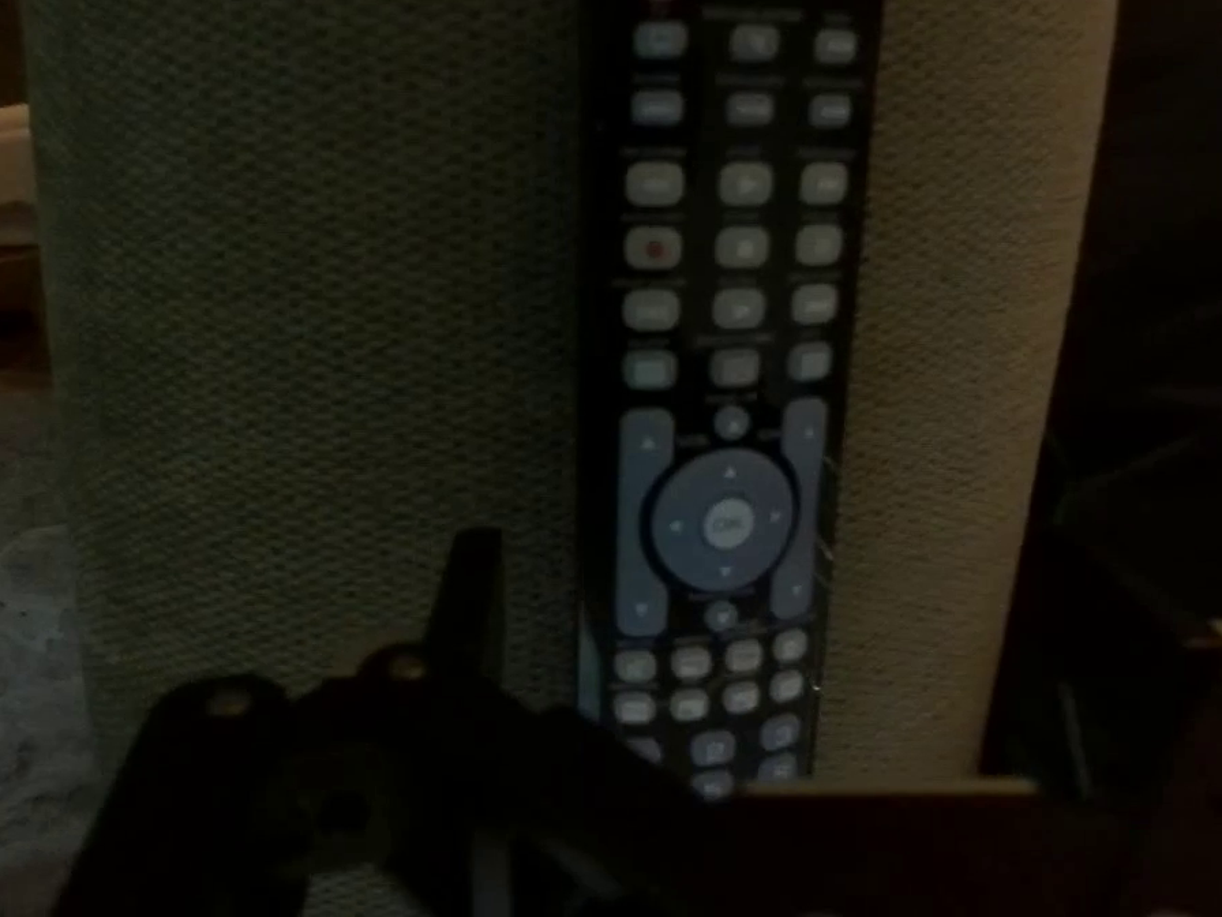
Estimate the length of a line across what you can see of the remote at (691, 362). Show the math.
True size ≈ 4.6 cm
Edges: (583, 361), (847, 365)
Size in the image = √((847 - 583)² + (365 - 361)²) = 264 px
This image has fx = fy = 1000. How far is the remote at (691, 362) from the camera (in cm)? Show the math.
Distance = focal length × true size / size in the image = 1000 × 4.6 / 264 = 17.4 cm
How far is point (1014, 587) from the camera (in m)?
0.27
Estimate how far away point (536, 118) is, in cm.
17.4
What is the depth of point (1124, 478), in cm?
28.4
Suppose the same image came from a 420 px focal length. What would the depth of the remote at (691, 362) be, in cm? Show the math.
Distance = focal length × true size / size in the image = 420 × 4.6 / 264 = 7.3 cm
